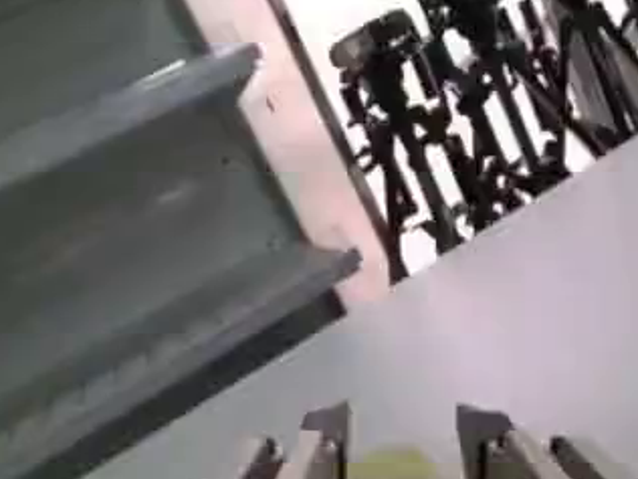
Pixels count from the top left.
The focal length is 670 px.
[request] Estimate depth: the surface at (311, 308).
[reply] 1.41 meters
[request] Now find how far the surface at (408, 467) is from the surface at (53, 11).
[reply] 1.27 meters
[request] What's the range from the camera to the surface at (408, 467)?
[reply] 0.32 meters
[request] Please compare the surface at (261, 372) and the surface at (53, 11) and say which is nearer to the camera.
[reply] The surface at (261, 372)
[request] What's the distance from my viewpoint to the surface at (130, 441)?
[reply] 1.30 meters
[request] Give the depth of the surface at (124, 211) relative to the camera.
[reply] 1.33 meters
